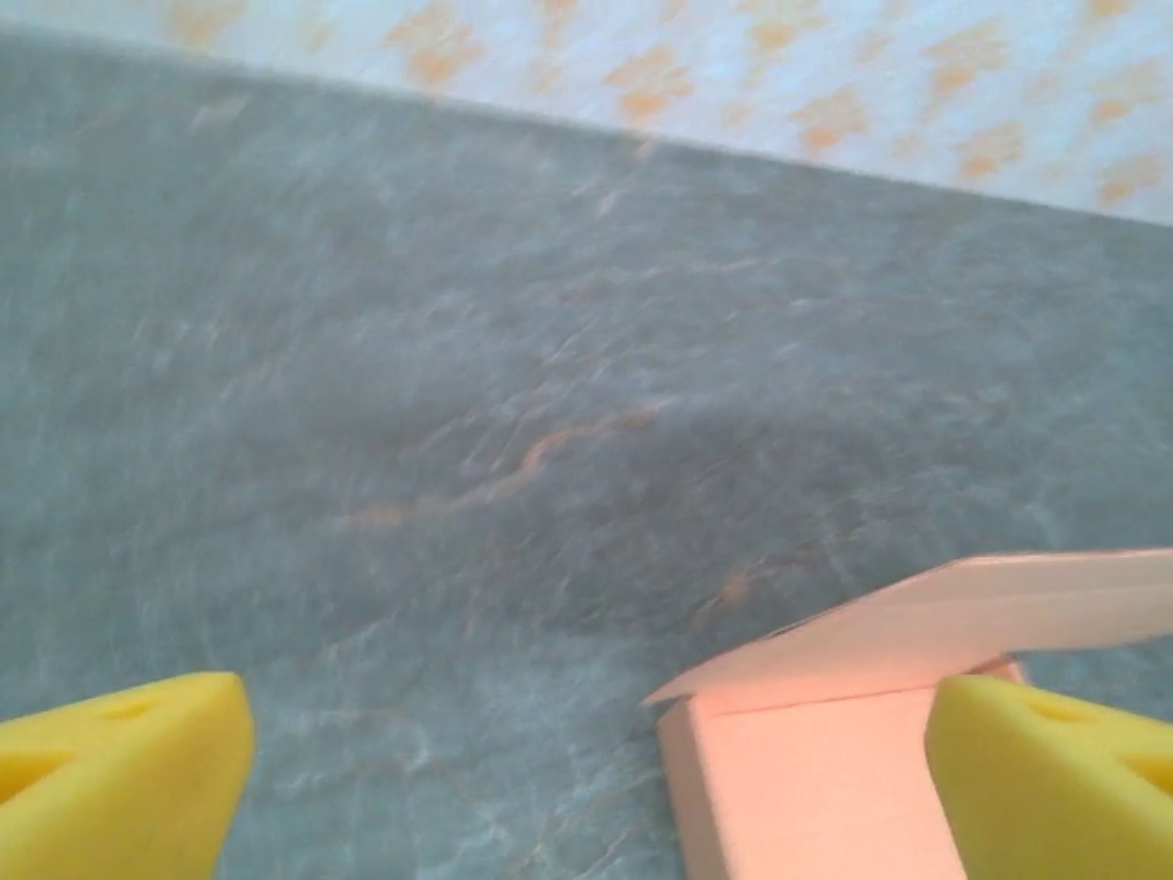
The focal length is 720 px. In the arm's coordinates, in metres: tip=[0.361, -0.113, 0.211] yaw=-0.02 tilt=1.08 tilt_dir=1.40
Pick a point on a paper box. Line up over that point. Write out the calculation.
Paper box: pixel (792, 737)
Going straight down, the gripper lands at: (437, 851)
Offset right in the picture ≈ 0.144 m
Offset up in the picture ≈ 0.046 m
Picture right, in the arm's axes = (cos(yaw), sin(yaw)) = (cos(-0.02), sin(-0.02)) = (1.000, -0.020)
Picture up, in the arm's axes = (-sin(yaw), cos(yaw)) = (0.020, 1.000)
Move = offset right × picture right + offset up × picture up = 0.144 × (1.000, -0.020) + 0.046 × (0.020, 1.000) = (0.145, 0.043) m
New position = tip + move = (0.361, -0.113) + (0.145, 0.043) = (0.506, -0.070) m
Length of the move = √(0.145² + 0.043²) = 0.151 m
Lined up already (within 0.02 m)? 0.151 ≥ 0.02, so no
